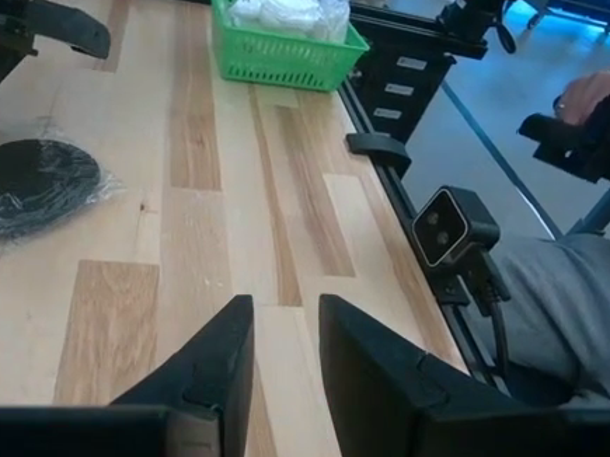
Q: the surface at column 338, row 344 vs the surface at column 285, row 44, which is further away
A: The surface at column 285, row 44 is further.
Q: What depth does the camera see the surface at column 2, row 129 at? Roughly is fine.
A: 31 cm from the camera.
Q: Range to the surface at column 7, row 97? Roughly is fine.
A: Somewhere near 33 cm.
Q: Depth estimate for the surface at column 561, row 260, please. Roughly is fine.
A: It's roughly 72 cm from the lens.
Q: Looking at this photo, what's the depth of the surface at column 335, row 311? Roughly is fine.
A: Close to 10 cm.
